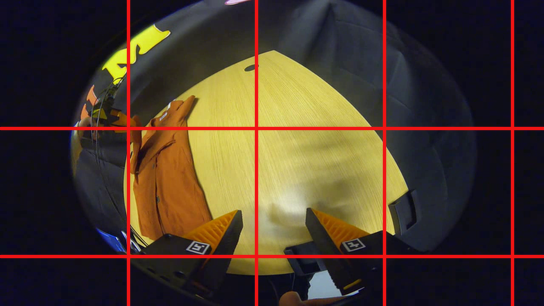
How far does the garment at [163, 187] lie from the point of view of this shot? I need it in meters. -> 0.271 m
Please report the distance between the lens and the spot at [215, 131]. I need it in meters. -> 0.296 m
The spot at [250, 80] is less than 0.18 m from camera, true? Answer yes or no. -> no
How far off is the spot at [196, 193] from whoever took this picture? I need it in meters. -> 0.236 m
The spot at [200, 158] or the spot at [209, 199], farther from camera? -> the spot at [200, 158]
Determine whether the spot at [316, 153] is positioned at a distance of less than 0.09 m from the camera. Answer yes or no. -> no
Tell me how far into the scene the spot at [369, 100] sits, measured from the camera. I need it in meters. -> 0.432 m
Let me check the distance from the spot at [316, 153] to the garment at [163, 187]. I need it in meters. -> 0.381 m
